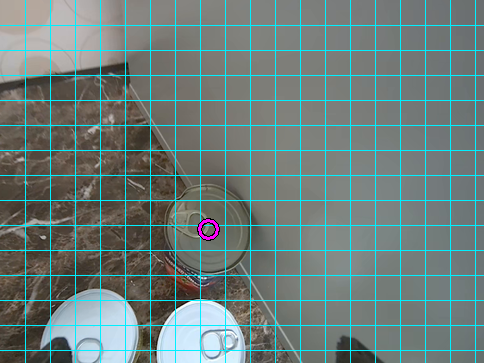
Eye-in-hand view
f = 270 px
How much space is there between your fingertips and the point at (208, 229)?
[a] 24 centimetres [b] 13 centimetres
b
